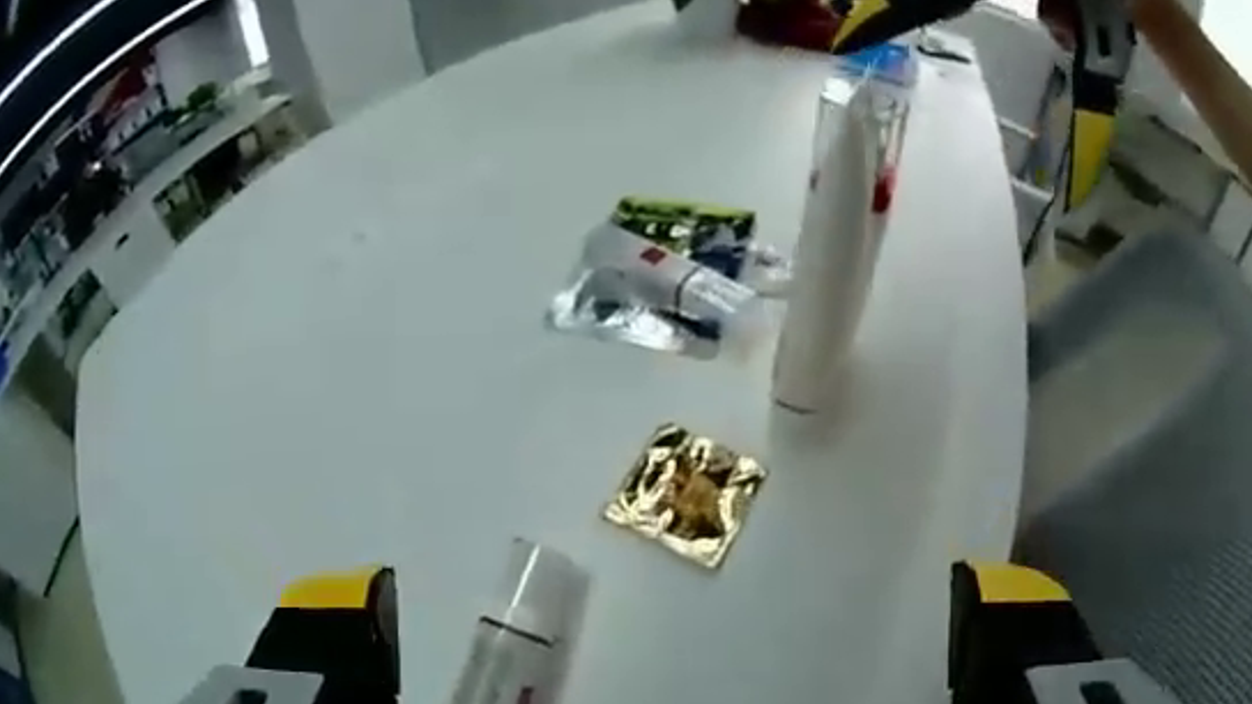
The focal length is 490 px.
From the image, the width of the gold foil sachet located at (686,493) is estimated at 2.5 inches.
